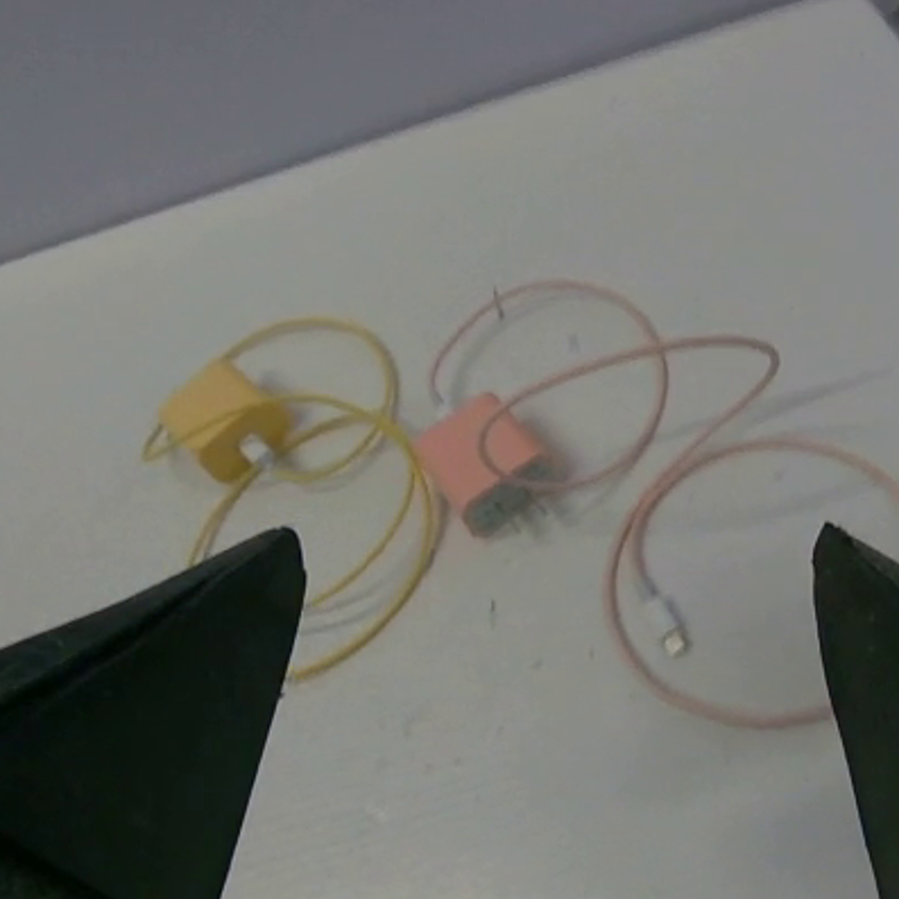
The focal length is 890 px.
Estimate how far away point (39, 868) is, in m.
0.080
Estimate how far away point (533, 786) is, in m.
0.297
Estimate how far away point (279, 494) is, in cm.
39.3
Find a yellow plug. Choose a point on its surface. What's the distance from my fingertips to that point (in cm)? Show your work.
Where the fingertips would meet: at (552, 554), depth: about 14.9 cm
Yellow plug: at (220, 408), depth: about 39.4 cm
Ahead = object depth - fingertip depth = 39.4 - 14.9 = 24.5 cm
Right of the fingertips: about -15.6 cm
Down from the fingertips: about -3.4 cm
Straight-line distance = sqrt(ahead^2 + right^2 + down^2) = sqrt(24.5^2 + (-15.6)^2 + (-3.4)^2) = 29.2 cm
